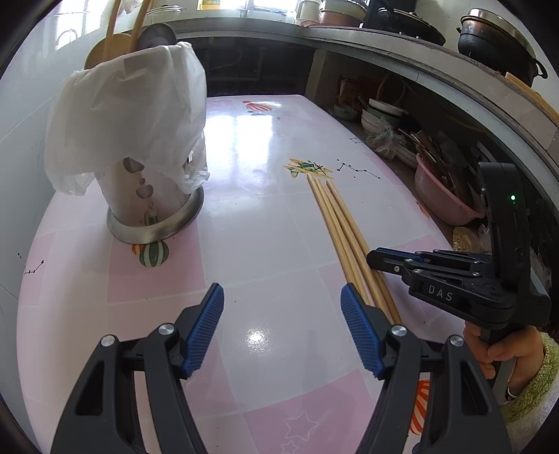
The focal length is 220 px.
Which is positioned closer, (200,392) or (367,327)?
(367,327)

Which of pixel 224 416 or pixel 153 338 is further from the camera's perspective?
pixel 224 416

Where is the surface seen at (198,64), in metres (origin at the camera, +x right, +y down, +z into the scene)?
(-0.059, -0.126, 0.112)

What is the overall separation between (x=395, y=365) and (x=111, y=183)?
0.21m

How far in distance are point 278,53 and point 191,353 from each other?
155.1 cm

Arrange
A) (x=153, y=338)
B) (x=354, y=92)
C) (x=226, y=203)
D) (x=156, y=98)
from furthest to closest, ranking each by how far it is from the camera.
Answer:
1. (x=354, y=92)
2. (x=226, y=203)
3. (x=156, y=98)
4. (x=153, y=338)

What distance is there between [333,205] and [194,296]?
18.0cm

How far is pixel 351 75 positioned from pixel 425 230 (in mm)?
957

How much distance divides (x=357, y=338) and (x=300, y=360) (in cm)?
7.2

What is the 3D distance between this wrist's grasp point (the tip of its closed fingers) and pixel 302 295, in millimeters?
48

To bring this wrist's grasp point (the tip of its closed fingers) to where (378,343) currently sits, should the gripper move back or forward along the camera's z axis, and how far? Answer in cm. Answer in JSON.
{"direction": "back", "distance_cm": 6.3}

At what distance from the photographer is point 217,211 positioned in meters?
0.21

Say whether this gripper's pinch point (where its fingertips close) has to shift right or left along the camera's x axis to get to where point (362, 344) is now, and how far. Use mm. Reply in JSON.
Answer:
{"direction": "right", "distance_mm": 35}

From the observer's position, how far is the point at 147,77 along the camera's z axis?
0.08 metres

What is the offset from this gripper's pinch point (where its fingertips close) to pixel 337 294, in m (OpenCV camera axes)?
(0.051, 0.016, 0.047)

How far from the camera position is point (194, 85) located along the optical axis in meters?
0.11

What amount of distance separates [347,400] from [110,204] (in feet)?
0.85

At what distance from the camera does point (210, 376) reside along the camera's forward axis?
0.12 metres

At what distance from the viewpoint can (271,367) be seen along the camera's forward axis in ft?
0.43

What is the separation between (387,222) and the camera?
24.9 centimetres

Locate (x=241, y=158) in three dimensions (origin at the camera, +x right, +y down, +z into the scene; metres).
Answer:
(-0.053, -0.108, 0.283)

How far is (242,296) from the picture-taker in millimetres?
164

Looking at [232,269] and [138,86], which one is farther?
[232,269]

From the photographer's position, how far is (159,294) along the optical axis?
0.15 m

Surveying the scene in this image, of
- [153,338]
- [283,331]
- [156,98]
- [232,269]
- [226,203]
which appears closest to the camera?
[153,338]

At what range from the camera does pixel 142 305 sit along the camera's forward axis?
0.465ft

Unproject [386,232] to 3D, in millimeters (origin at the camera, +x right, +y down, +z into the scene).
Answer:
(129, -5, 238)
